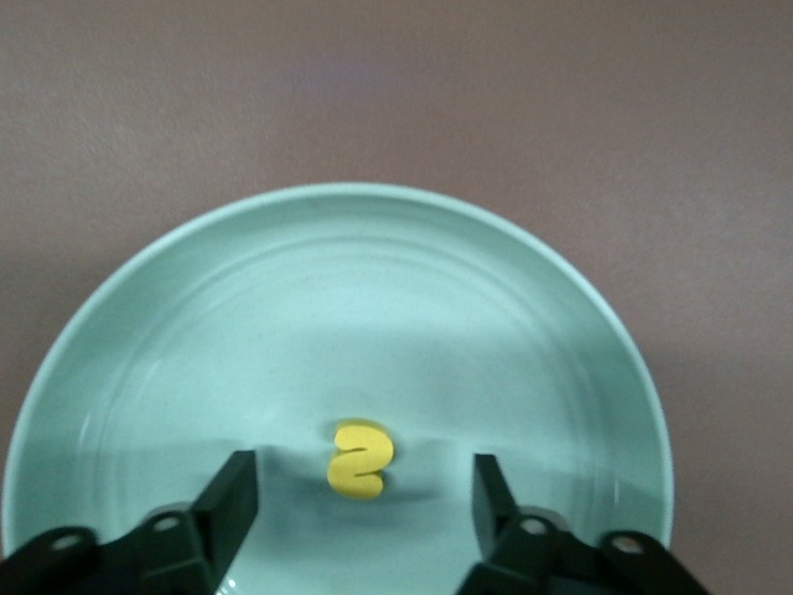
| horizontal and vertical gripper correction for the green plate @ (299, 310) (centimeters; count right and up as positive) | (-2.2, 5.7) |
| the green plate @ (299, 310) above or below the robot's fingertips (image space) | above |
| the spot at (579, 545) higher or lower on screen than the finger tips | lower |
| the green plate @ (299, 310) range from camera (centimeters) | 15.6 |
